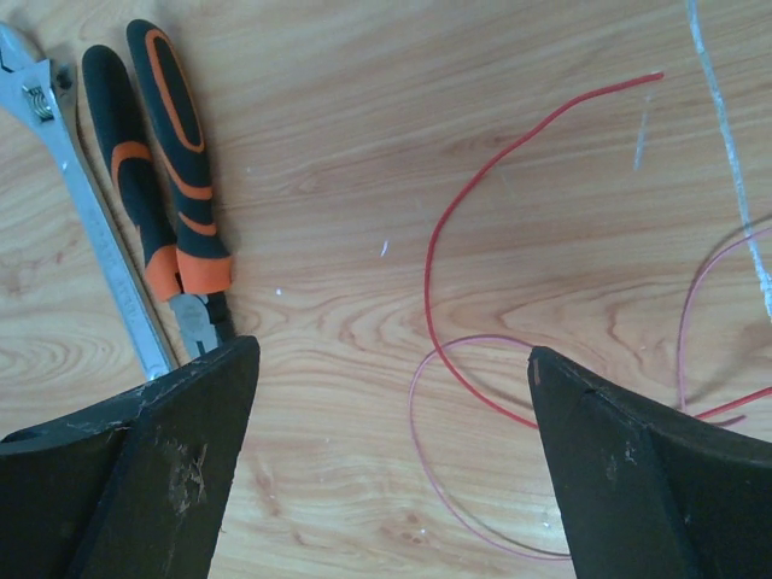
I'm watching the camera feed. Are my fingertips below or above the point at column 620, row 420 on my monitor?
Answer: above
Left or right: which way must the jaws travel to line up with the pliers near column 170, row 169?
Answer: left
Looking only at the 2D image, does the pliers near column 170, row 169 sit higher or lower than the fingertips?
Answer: higher
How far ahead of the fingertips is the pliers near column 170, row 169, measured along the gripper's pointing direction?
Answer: 10 cm
